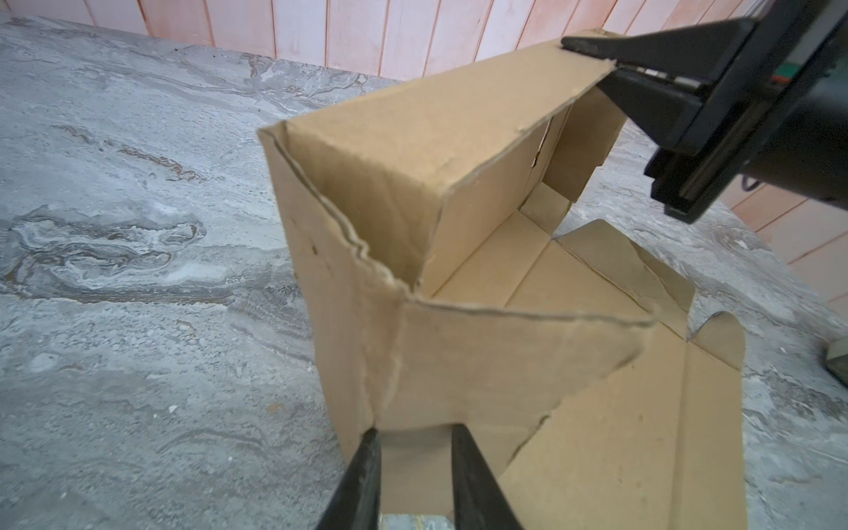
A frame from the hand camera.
Is it a move to the right to line the TCP up with the box seen at (530, 78)?
yes

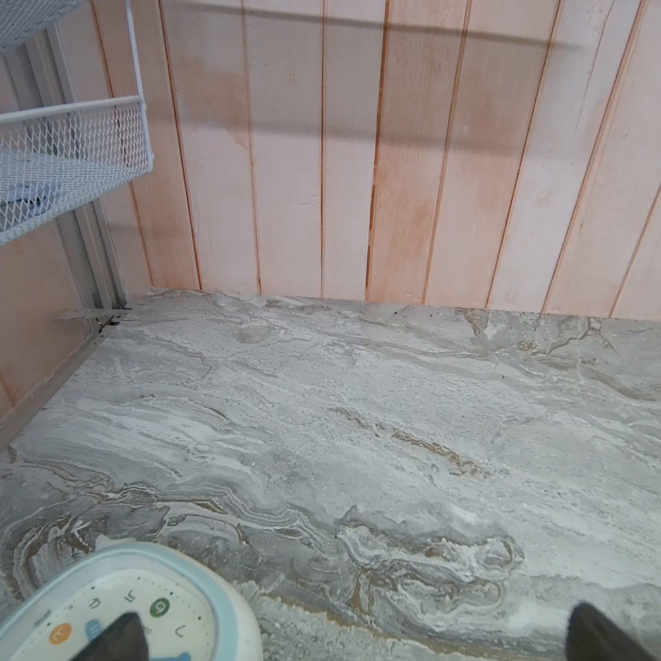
Is it a move to the right to line the TCP up with the clock seen at (194, 628)?
no

